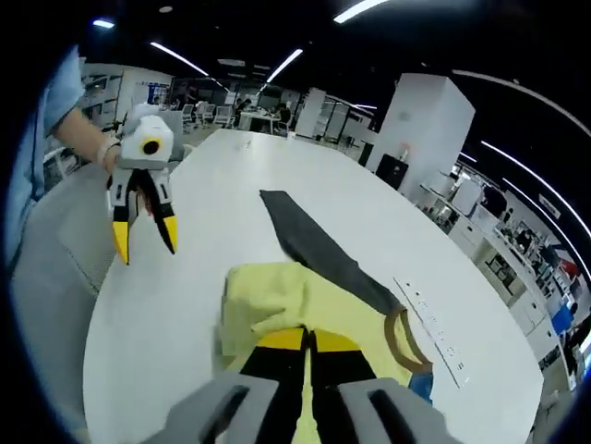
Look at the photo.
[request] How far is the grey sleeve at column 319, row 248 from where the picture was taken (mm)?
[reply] The depth of the grey sleeve at column 319, row 248 is 409 mm.
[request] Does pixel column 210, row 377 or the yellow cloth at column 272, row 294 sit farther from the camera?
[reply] Between pixel column 210, row 377 and the yellow cloth at column 272, row 294, the one lying at greater depth is the yellow cloth at column 272, row 294.
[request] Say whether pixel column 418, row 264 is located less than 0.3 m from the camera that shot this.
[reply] no
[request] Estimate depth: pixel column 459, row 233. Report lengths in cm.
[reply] The depth of pixel column 459, row 233 is 168.6 cm.
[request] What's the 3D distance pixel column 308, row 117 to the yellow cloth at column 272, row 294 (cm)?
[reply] Pixel column 308, row 117 and the yellow cloth at column 272, row 294 are 655.3 cm apart.
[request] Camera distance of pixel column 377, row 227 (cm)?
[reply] Along the camera's viewing axis, pixel column 377, row 227 is 58.5 cm out.
